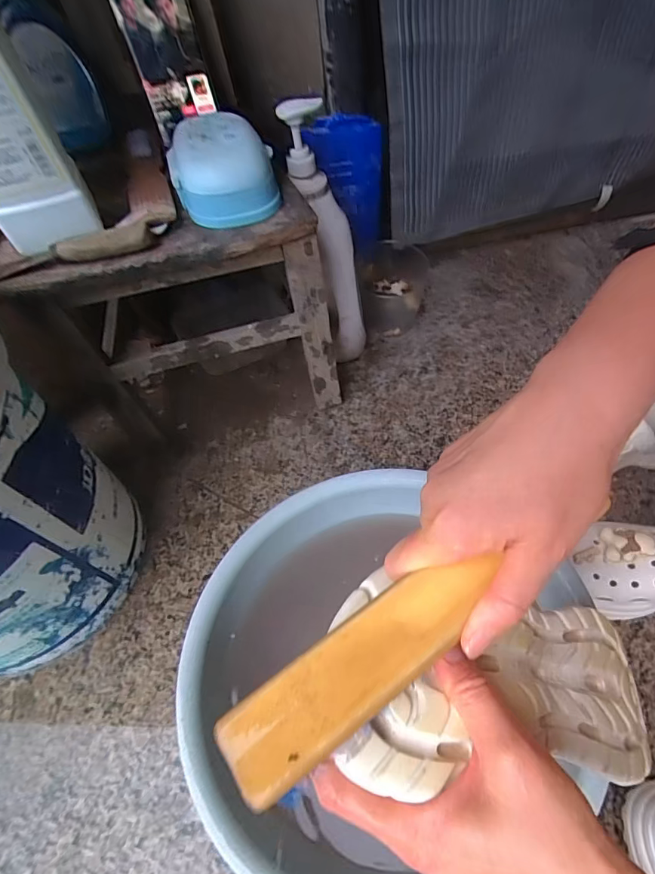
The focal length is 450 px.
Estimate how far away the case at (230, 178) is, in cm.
43.1
